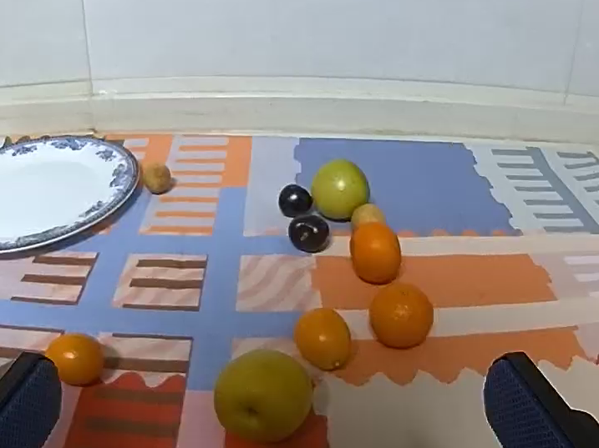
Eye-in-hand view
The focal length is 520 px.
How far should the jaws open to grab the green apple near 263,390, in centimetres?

4.8

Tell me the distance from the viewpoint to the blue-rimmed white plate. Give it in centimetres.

45.8

